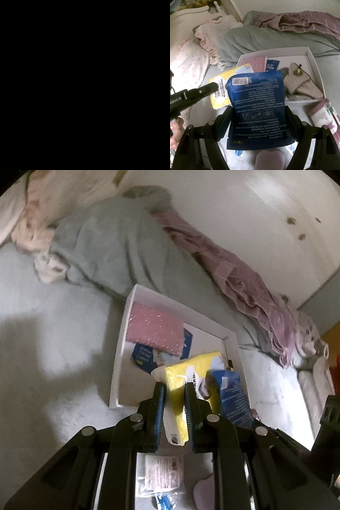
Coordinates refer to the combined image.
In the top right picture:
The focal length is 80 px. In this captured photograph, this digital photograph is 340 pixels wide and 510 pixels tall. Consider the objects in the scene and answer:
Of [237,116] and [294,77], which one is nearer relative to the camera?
[237,116]

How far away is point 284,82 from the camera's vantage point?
0.174 meters

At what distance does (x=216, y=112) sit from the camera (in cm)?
26.4

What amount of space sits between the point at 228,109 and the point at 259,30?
337 mm

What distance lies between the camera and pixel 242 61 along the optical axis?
31.7cm

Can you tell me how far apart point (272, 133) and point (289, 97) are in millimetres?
99

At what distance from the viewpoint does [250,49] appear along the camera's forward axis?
31.3 cm

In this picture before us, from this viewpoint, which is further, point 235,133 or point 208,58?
point 208,58

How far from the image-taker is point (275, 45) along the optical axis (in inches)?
10.37

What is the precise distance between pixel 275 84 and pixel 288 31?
0.759 feet

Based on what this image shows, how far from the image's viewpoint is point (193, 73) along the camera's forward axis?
438 millimetres

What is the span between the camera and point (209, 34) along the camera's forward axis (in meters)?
0.510

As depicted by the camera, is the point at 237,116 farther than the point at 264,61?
No

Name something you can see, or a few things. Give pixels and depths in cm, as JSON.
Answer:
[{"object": "blue pouch", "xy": [258, 104], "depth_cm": 11.1}]

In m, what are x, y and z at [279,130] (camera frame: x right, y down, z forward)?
(0.031, 0.059, 0.088)

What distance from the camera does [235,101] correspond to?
0.119m

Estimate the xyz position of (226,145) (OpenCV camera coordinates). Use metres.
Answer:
(-0.086, 0.175, 0.174)

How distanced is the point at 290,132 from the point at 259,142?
0.135 ft
